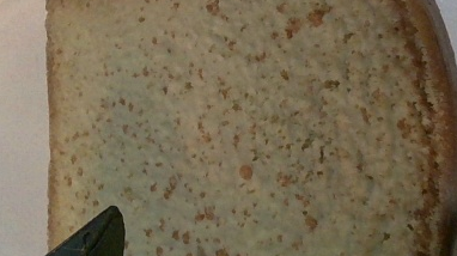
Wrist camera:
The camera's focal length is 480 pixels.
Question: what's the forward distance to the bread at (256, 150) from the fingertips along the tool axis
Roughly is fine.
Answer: 2 centimetres

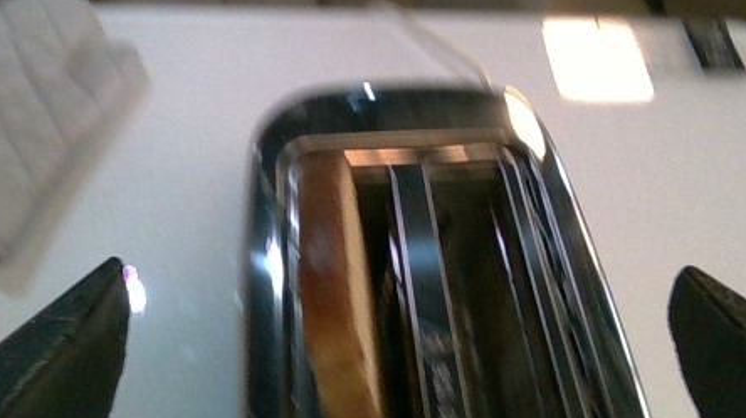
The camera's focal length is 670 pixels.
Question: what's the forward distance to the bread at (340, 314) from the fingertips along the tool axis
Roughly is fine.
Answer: 9 centimetres

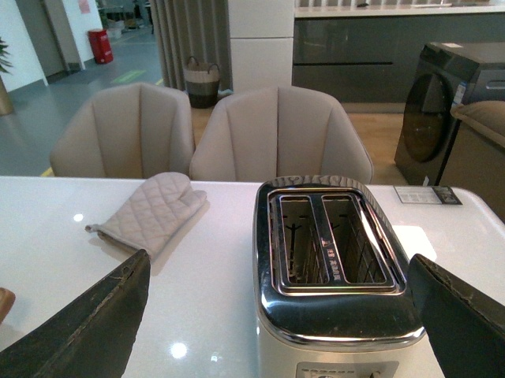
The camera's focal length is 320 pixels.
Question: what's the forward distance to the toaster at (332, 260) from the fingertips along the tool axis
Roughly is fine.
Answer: 16 centimetres

